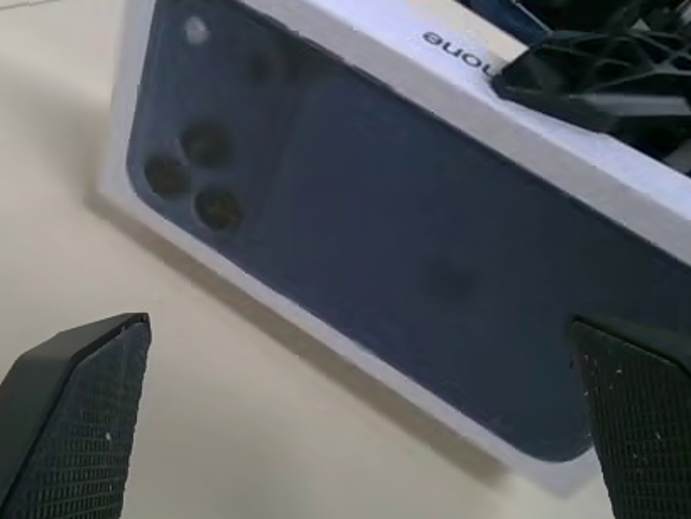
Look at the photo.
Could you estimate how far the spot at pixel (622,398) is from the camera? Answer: ~8.8 centimetres
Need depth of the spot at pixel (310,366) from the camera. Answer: ~20.9 centimetres
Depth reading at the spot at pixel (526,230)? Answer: ~16.1 centimetres
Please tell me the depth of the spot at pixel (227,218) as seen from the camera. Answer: ~20.0 centimetres
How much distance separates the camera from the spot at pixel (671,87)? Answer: ~17.5 centimetres
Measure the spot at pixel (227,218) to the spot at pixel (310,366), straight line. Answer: ~5.3 centimetres
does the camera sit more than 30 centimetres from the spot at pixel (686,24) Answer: no
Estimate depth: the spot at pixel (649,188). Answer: ~15.0 centimetres
